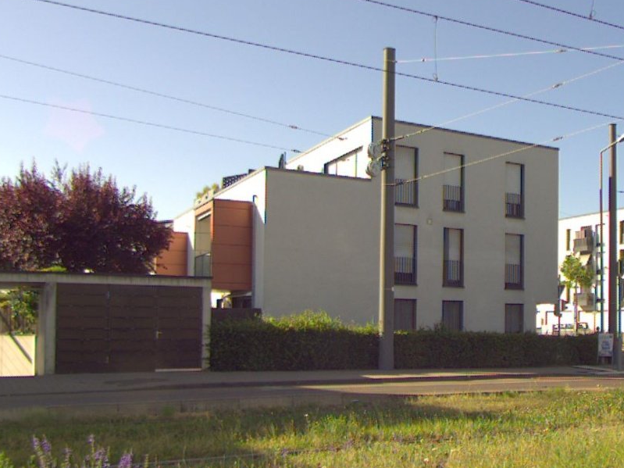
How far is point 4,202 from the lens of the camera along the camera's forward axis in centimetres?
2965

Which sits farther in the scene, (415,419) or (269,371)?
(269,371)

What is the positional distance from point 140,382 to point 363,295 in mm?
12029

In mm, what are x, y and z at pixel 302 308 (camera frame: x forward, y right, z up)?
(27662, -305, -2556)

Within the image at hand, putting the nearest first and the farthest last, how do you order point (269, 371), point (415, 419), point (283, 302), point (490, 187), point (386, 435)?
point (386, 435), point (415, 419), point (269, 371), point (283, 302), point (490, 187)

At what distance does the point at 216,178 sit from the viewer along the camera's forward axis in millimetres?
34680

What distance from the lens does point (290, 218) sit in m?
27.8

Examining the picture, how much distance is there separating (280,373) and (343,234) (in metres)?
9.43

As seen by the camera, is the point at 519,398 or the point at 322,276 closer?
the point at 519,398

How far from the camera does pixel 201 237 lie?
30.5 metres

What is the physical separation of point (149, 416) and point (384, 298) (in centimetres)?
1380

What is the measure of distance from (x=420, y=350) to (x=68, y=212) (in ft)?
43.1

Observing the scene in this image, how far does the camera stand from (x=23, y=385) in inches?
685

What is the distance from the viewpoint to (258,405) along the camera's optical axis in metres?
12.8

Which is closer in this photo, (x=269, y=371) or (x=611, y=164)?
(x=269, y=371)

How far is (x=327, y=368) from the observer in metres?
21.9

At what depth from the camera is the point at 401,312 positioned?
2976cm

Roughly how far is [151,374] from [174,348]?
262 cm

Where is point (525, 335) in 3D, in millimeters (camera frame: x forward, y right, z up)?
(27006, 7703, -3513)

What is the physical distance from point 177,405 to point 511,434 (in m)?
5.84

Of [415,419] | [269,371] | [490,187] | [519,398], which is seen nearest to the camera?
[415,419]

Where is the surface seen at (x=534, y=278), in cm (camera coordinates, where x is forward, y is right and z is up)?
(3249, 966, -181)

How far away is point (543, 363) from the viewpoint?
2558 centimetres
